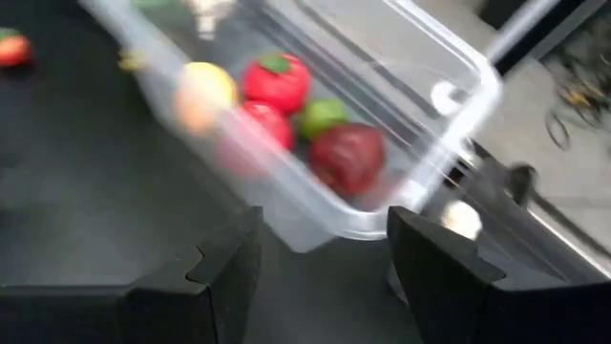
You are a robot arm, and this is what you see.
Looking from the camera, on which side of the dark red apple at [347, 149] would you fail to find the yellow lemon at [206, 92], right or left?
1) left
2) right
2) right
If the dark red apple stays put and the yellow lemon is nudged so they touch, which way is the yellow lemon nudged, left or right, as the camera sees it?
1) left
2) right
2) right
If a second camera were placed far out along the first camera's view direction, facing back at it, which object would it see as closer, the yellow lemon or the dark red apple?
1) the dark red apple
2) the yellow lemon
1) the dark red apple
